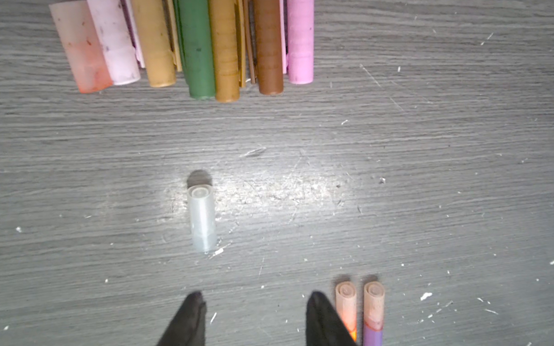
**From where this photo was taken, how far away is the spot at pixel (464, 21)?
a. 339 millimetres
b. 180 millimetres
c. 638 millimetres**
b

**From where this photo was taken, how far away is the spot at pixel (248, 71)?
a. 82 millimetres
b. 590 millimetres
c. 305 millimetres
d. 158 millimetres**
d

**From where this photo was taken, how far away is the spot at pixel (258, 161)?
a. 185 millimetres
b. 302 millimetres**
a

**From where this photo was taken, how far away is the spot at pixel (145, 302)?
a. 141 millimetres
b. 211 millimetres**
b

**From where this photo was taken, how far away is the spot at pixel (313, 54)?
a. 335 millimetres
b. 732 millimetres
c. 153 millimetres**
c

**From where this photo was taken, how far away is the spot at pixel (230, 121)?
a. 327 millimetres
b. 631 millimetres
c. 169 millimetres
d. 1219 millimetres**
c

